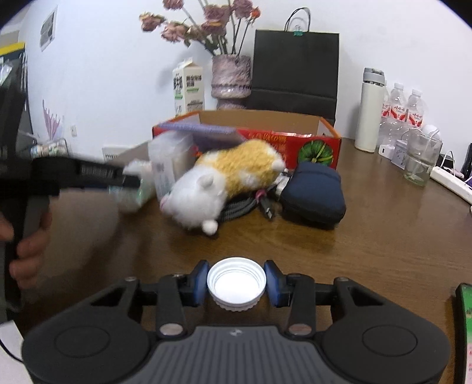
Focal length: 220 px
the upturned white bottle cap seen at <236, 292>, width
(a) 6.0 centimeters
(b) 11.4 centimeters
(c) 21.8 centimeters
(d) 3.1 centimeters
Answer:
(d) 3.1 centimeters
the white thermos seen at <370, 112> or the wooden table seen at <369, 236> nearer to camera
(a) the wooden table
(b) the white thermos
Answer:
(a) the wooden table
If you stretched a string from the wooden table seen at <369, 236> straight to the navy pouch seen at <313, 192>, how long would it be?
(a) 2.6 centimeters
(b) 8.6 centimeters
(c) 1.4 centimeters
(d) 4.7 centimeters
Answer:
(b) 8.6 centimeters
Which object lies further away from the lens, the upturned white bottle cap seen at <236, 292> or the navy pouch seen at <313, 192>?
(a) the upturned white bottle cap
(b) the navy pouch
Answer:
(b) the navy pouch
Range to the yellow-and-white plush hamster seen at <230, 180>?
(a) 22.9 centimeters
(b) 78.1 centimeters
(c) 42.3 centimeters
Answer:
(a) 22.9 centimeters
